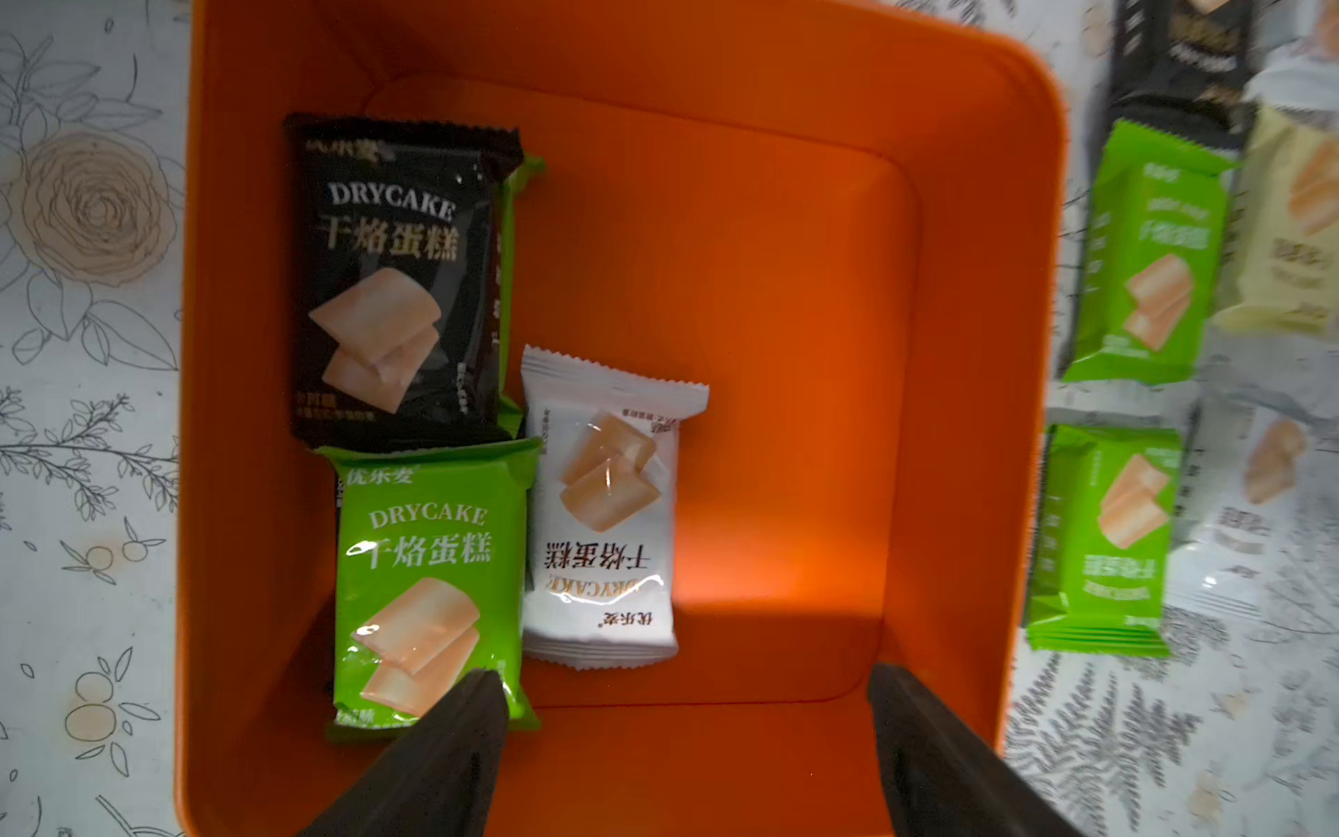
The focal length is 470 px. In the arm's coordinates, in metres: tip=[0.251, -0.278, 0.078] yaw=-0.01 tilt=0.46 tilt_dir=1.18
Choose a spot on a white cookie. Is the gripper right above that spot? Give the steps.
White cookie: pixel (606, 508)
Going straight down, the gripper lands at: (646, 588)
Error right in the picture ≈ -0.012 m
Error up in the picture ≈ 0.024 m
Picture right, in the arm's axes = (cos(yaw), sin(yaw)) = (cos(-0.01), sin(-0.01)) = (1.000, -0.010)
Picture up, in the arm's axes = (-sin(yaw), cos(yaw)) = (0.010, 1.000)
Move = error right × picture right + error up × picture up = -0.012 × (1.000, -0.010) + 0.024 × (0.010, 1.000) = (-0.012, 0.024) m
Target = tip + move = (0.251, -0.278) + (-0.012, 0.024) = (0.239, -0.254) m
Distance to move = √((-0.012)² + 0.024²) = 0.027 m
Lined up (within 0.02 m)? 0.027 ≥ 0.02, so no
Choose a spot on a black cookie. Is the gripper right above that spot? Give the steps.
Black cookie: pixel (403, 282)
Going straight down, the gripper lands at: (646, 588)
Error right in the picture ≈ -0.061 m
Error up in the picture ≈ 0.081 m
Picture right, in the arm's axes = (cos(yaw), sin(yaw)) = (cos(-0.01), sin(-0.01)) = (1.000, -0.010)
Picture up, in the arm's axes = (-sin(yaw), cos(yaw)) = (0.010, 1.000)
Move = error right × picture right + error up × picture up = -0.061 × (1.000, -0.010) + 0.081 × (0.010, 1.000) = (-0.060, 0.082) m
Target = tip + move = (0.251, -0.278) + (-0.060, 0.082) = (0.191, -0.196) m
Distance to move = √((-0.060)² + 0.082²) = 0.102 m
Lined up (within 0.02 m)? 0.102 ≥ 0.02, so no
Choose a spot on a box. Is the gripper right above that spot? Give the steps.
Box: pixel (978, 362)
Going straight down, the gripper lands at: (646, 588)
Error right in the picture ≈ 0.099 m
Error up in the picture ≈ 0.064 m
Picture right, in the arm's axes = (cos(yaw), sin(yaw)) = (cos(-0.01), sin(-0.01)) = (1.000, -0.010)
Picture up, in the arm's axes = (-sin(yaw), cos(yaw)) = (0.010, 1.000)
Move = error right × picture right + error up × picture up = 0.099 × (1.000, -0.010) + 0.064 × (0.010, 1.000) = (0.100, 0.063) m
Target = tip + move = (0.251, -0.278) + (0.100, 0.063) = (0.351, -0.215) m
Distance to move = √(0.100² + 0.063²) = 0.118 m
Lined up (within 0.02 m)? 0.118 ≥ 0.02, so no
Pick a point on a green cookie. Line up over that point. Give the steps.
Green cookie: pixel (430, 579)
Going straight down, the gripper lands at: (646, 588)
Error right in the picture ≈ -0.057 m
Error up in the picture ≈ 0.011 m
Picture right, in the arm's axes = (cos(yaw), sin(yaw)) = (cos(-0.01), sin(-0.01)) = (1.000, -0.010)
Picture up, in the arm's axes = (-sin(yaw), cos(yaw)) = (0.010, 1.000)
Move = error right × picture right + error up × picture up = -0.057 × (1.000, -0.010) + 0.011 × (0.010, 1.000) = (-0.057, 0.012) m
Target = tip + move = (0.251, -0.278) + (-0.057, 0.012) = (0.194, -0.266) m
Distance to move = √((-0.057)² + 0.012²) = 0.058 m
Lined up before moving (within 0.02 m)? 0.058 ≥ 0.02, so no
